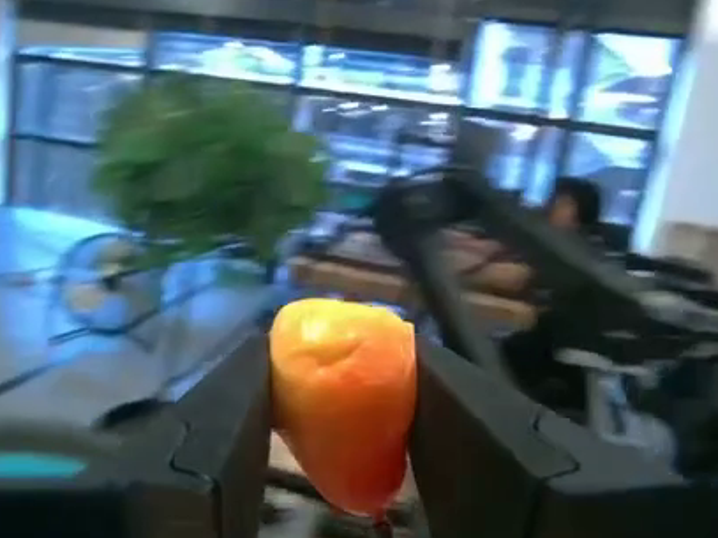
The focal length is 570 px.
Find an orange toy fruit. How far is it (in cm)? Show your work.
Position in the image: (344, 346)
Endpoints: (343, 302), (343, 508)
Size in pixels = 508 - 302 = 206 px
Real size ~ 3.5 cm
Depth = focal length * real size / size in pixels = 570 * 3.5 / 206 = 9.7 cm
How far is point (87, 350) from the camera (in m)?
2.965
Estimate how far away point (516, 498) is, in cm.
6.2
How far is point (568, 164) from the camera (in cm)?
397.8
